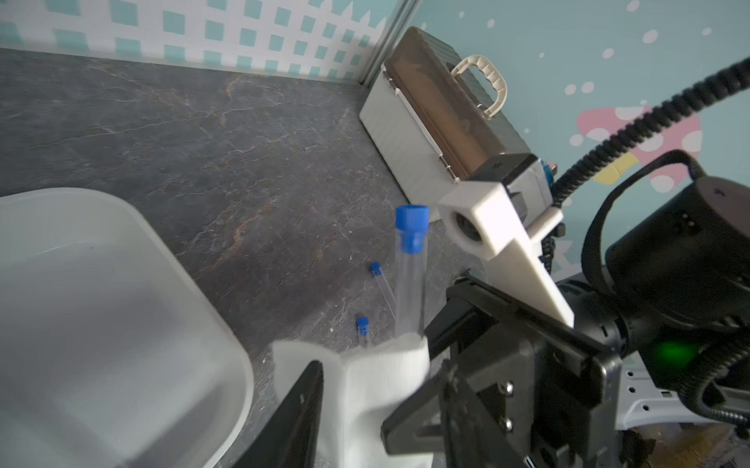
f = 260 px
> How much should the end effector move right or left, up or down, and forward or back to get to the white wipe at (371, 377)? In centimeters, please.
left by 0.3, down by 2.7, forward by 1.8
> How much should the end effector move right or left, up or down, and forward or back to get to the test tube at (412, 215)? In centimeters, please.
right by 1.5, up by 4.1, forward by 4.2
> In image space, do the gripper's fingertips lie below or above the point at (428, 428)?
above
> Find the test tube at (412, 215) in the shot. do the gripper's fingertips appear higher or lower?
lower
